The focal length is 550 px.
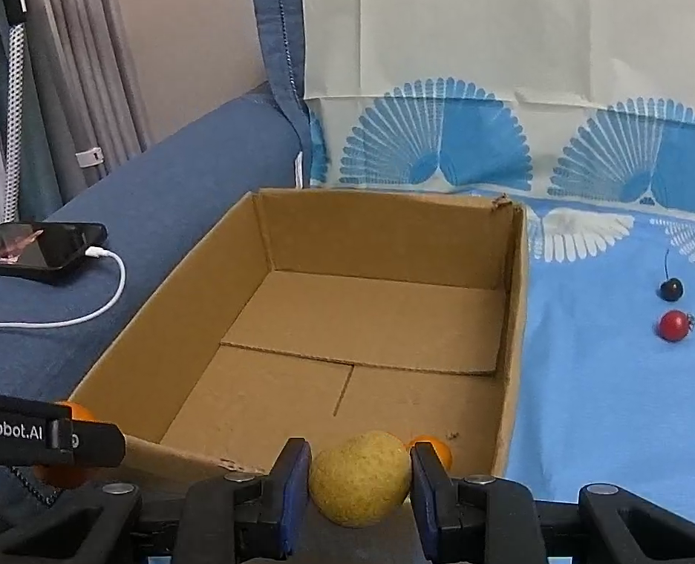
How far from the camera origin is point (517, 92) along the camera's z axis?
0.681 metres

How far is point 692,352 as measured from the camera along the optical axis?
47.1 centimetres

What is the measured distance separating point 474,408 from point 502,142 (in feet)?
1.375

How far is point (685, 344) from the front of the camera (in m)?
0.482

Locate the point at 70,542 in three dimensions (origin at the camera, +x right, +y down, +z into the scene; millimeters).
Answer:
(-45, 41, 75)

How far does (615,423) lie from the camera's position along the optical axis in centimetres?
42.4

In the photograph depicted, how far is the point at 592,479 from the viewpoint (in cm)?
38.2

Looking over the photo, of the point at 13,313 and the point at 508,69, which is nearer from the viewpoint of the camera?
the point at 13,313

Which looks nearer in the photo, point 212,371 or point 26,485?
point 26,485

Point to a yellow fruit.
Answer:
[357, 479]

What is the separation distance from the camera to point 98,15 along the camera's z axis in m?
0.944

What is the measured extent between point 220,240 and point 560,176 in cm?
45.4

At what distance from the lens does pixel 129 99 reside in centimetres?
107.5

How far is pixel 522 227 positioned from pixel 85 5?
942 millimetres

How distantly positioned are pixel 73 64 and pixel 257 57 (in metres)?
0.359

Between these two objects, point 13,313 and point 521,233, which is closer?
point 13,313

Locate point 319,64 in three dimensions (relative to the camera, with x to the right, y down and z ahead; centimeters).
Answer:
(-4.1, -31.2, 75.7)

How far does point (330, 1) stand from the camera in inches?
28.39
